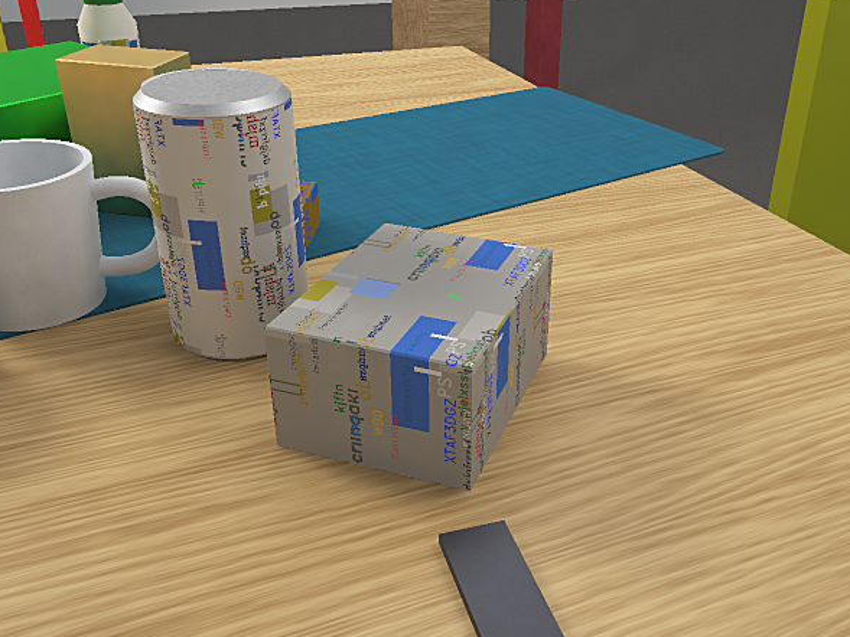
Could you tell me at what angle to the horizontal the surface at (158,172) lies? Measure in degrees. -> about 89 deg
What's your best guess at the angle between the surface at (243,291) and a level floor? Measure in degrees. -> about 90 deg
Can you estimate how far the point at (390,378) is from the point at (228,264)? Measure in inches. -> about 4.4 inches
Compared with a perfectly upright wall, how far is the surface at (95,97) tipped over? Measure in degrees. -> about 0 deg
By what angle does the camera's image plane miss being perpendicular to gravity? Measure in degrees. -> about 61 deg
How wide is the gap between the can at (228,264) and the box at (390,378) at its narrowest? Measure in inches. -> about 1.2 inches
